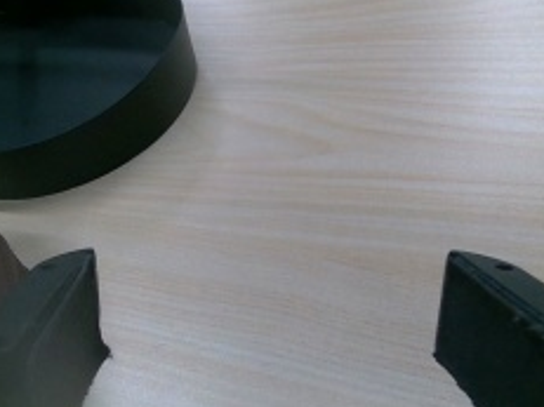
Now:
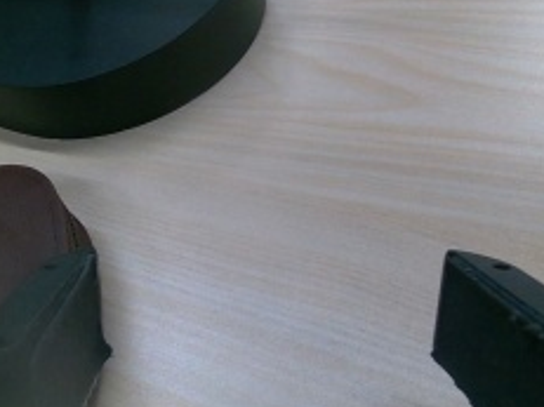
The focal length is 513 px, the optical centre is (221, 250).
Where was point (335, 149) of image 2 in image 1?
[262, 193]
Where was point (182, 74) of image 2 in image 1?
[122, 135]
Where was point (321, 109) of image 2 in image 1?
[248, 159]
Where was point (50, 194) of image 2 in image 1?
[4, 249]
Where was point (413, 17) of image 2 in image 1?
[324, 76]
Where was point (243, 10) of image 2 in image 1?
[175, 77]
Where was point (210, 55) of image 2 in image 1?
[147, 117]
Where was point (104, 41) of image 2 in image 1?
[52, 108]
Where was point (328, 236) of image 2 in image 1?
[259, 270]
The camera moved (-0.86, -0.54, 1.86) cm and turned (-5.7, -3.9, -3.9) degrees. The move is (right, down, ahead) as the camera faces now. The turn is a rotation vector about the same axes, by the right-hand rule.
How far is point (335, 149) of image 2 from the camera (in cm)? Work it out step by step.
In image 1: (262, 193)
Lens distortion: small
Corrected for the turn = (262, 193) rotated by (5.7, 3.9, 3.9) degrees = (304, 144)
Shift in x = 304 - 335 = -31 px
Pixels from centre = 304 - 221 = 83 px
Depth = (focal length * move right - pixels from centre * move ahead) / shift = (513 * (-0.86) - 83 * 1.86) / (-31) = (-441.18 - 154.38) / (-31) = -595.56 / (-31) = 19.2 cm
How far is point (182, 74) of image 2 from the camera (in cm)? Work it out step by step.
In image 1: (122, 135)
Lens distortion: small
Corrected for the turn = (122, 135) rotated by (5.7, 3.9, 3.9) degrees = (165, 76)
Shift in x = 165 - 182 = -17 px
Pixels from centre = 165 - 221 = -56 px
Depth = (focal length * move right - pixels from centre * move ahead) / shift = (513 * (-0.86) - (-56) * 1.86) / (-17) = (-441.18 - (-104.16)) / (-17) = -337.02 / (-17) = 19.8 cm
